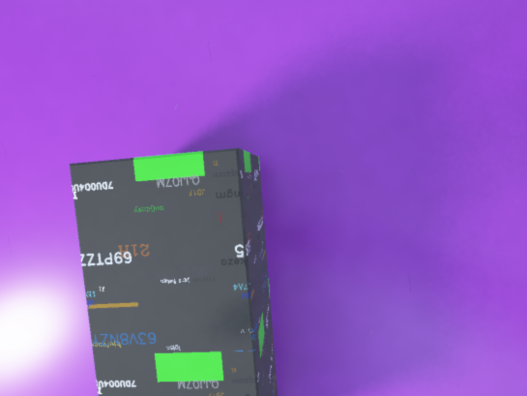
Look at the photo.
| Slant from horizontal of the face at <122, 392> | 0° |
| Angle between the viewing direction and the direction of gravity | 5° |
